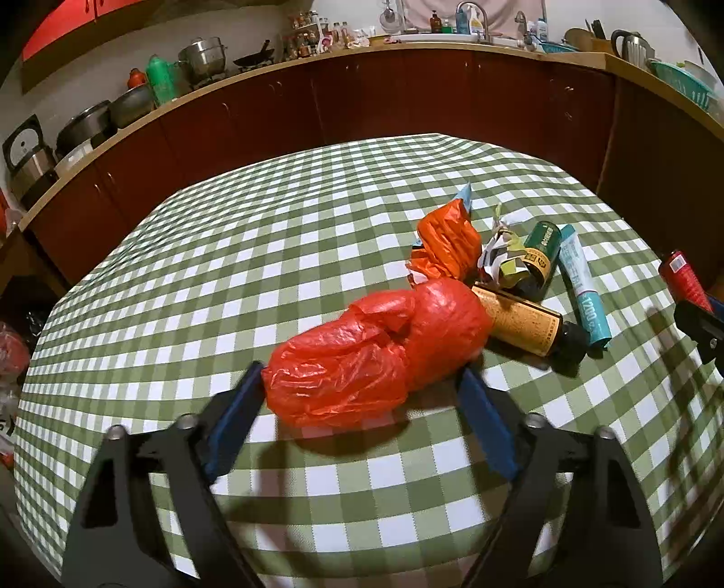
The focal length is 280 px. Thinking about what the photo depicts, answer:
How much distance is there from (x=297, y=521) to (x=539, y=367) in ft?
0.454

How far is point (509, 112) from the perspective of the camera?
1166 millimetres

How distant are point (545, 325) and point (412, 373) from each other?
0.070 meters

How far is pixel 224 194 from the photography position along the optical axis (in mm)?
355

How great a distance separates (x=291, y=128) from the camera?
1.467m

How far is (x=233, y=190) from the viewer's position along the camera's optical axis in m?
0.357

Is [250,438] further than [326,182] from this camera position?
No

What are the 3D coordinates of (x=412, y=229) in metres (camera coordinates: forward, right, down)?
(0.207, 0.037, -0.049)

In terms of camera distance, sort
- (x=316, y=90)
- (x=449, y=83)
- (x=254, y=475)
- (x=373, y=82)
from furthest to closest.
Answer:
(x=316, y=90), (x=373, y=82), (x=449, y=83), (x=254, y=475)

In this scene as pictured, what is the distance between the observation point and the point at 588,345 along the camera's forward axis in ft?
0.346

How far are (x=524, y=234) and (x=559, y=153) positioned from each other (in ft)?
3.124

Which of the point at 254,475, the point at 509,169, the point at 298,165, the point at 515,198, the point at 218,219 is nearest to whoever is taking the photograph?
the point at 254,475

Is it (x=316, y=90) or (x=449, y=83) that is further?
(x=316, y=90)

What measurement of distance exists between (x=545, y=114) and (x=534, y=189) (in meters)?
1.498

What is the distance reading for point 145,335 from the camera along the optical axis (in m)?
0.178

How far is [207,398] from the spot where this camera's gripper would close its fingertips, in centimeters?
9.5

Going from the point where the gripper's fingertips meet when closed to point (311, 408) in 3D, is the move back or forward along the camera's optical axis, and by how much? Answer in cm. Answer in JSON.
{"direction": "back", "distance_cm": 3.3}

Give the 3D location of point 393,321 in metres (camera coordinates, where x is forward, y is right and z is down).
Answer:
(0.107, 0.011, 0.011)

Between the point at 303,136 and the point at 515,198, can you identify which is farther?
the point at 303,136

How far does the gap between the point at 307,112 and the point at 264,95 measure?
40.6 cm

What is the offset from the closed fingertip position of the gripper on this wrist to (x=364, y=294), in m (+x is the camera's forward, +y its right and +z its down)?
(0.042, 0.000, -0.034)

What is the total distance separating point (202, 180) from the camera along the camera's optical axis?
1066 mm

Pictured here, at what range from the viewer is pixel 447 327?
4.01 inches

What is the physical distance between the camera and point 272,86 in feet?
3.951

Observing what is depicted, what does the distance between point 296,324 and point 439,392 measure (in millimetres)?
91

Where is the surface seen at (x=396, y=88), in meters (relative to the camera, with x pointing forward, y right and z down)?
(1.328, 0.194, -1.219)

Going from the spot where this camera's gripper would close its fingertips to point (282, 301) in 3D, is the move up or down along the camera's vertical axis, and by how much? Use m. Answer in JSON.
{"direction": "up", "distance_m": 0.029}
